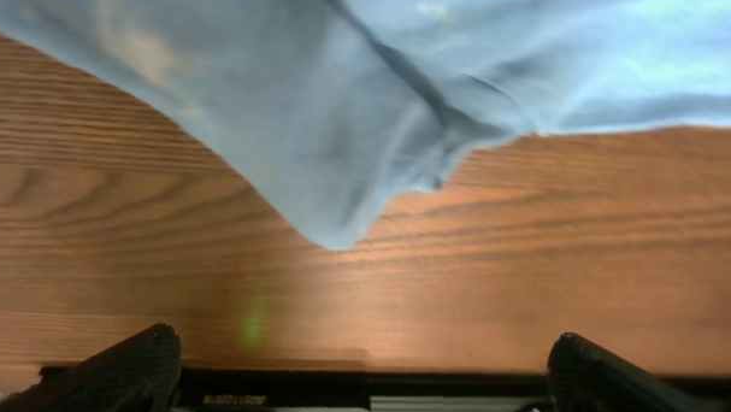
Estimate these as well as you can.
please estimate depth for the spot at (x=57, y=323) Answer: 0.25m
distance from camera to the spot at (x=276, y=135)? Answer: 0.14m
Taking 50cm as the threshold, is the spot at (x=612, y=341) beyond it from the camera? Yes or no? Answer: no
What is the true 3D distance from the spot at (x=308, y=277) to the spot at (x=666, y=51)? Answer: 0.18m
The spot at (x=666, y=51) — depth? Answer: 0.12m
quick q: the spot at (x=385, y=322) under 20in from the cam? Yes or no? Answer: yes
